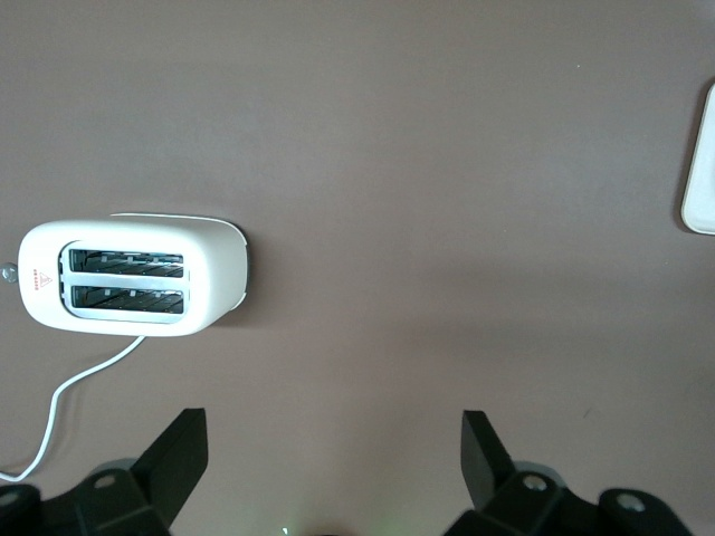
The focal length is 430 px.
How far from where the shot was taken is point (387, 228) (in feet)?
2.07

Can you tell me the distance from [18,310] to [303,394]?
0.45 metres

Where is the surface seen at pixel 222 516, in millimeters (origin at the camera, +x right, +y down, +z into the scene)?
(-227, 400, 704)

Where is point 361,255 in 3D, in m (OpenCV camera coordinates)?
(0.001, -0.026, 0.638)

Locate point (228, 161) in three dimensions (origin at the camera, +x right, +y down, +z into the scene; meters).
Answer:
(-0.190, -0.160, 0.619)

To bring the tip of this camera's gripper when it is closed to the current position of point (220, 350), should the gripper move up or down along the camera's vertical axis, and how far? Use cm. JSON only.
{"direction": "down", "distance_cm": 5.6}

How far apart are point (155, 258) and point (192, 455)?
462mm

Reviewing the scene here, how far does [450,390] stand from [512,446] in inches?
5.43

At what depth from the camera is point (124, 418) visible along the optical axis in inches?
26.71

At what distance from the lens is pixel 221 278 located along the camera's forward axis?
52.0 cm

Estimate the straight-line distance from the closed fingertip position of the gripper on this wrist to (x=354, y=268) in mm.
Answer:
481

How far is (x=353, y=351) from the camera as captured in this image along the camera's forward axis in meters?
0.66

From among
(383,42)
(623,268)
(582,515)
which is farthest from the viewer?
(623,268)

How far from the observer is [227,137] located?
2.014ft

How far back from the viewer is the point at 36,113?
610 mm

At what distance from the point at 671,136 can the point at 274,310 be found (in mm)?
626

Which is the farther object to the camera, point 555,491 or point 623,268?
point 623,268

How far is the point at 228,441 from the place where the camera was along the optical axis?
0.68 metres

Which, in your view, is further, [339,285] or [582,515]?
[339,285]

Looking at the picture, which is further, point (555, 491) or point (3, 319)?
point (3, 319)

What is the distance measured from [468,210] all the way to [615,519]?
0.56 m

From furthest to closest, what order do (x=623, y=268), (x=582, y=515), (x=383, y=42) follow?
1. (x=623, y=268)
2. (x=383, y=42)
3. (x=582, y=515)

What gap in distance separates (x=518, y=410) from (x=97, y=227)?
63.4cm

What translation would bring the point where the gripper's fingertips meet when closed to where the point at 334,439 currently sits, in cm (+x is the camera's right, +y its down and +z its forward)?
(-3.1, 20.1, 51.8)

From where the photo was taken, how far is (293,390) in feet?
2.20

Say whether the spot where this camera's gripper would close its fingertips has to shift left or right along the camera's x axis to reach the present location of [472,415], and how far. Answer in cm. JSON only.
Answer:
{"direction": "right", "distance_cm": 4.8}

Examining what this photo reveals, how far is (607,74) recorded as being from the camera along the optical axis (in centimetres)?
59.7
